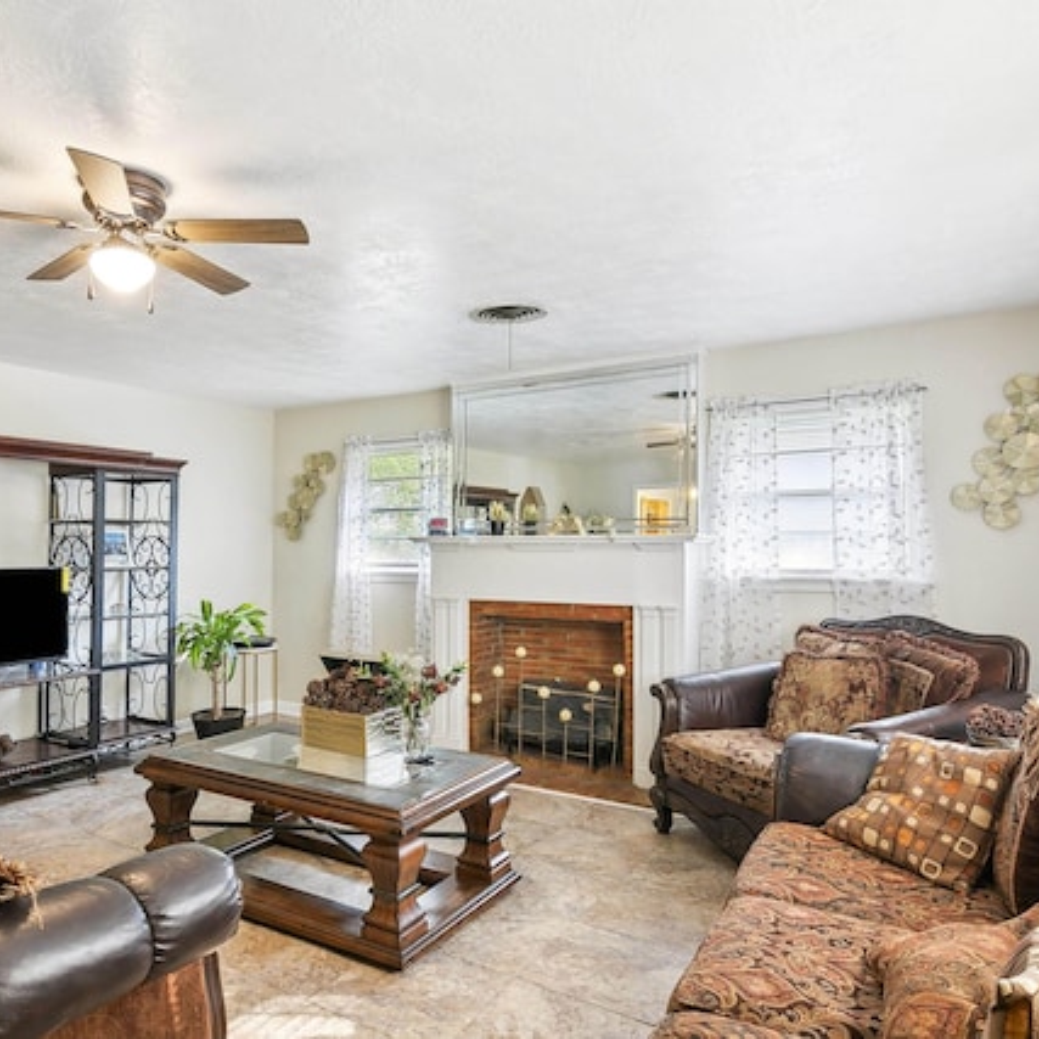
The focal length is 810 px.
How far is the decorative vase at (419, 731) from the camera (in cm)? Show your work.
Edge pixels: (417, 706), (420, 765)
True span ≈ 23.4 cm
Span in the image = sqrt((420 - 417)^2 + (765 - 706)^2) = 59 px
Depth = focal length * true span / span in the image = 810 * 23.4 / 59 = 321.3 cm
